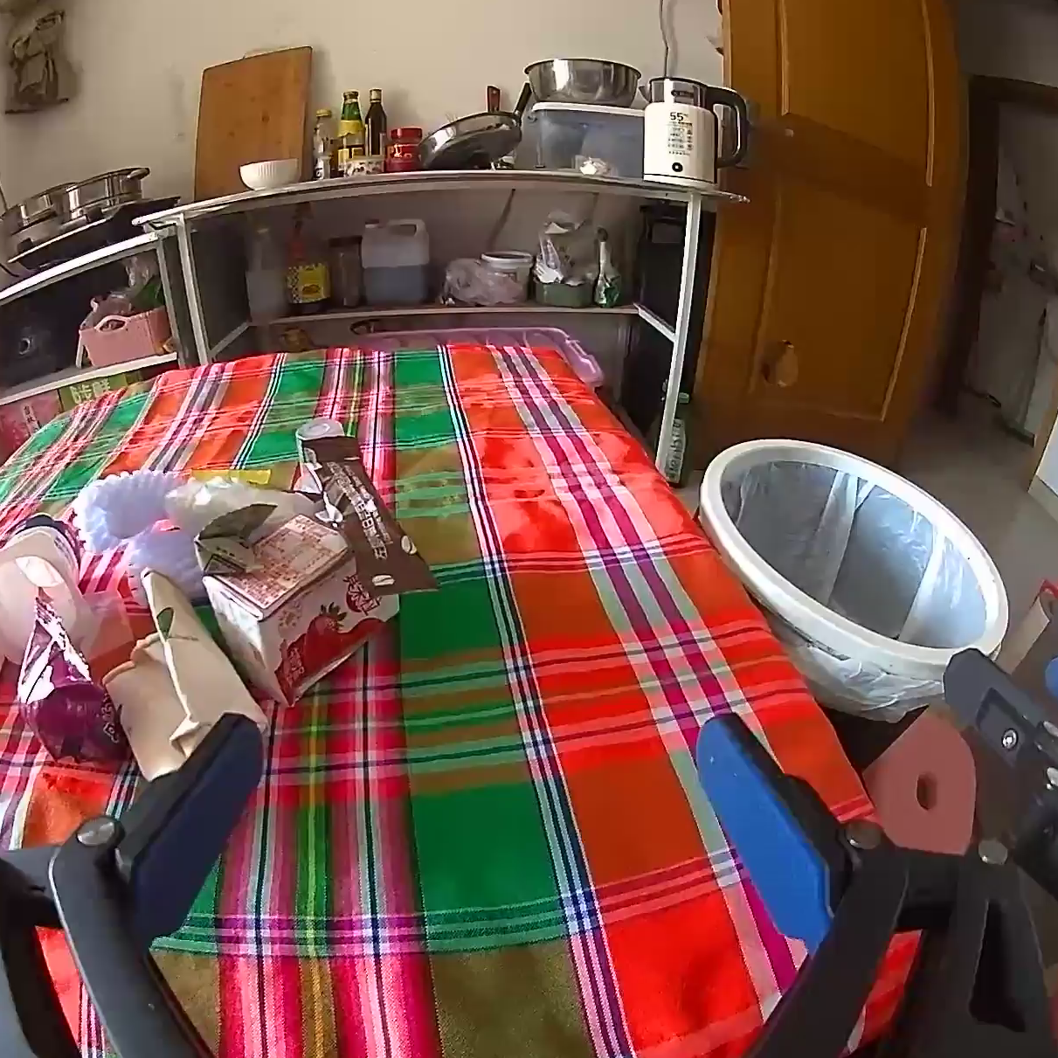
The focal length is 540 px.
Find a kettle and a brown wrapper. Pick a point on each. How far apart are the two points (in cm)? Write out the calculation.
Kettle: pixel (694, 126), depth ≈ 67.5 cm
Brown wrapper: pixel (389, 563), depth ≈ 18.0 cm
Offset in the image plane ≈ 90.5 cm
Depth offset = 67.5 - 18.0 = 49.5 cm
Distance = √(offset in the image plane² + depth offset²) = √(90.5² + 49.5²) = 103.2 cm
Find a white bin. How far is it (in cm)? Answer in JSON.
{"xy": [869, 583], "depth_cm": 38.0}
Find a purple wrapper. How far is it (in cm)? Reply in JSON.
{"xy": [64, 705], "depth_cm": 14.5}
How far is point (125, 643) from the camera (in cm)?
21.4
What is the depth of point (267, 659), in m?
0.177
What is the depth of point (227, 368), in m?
0.465
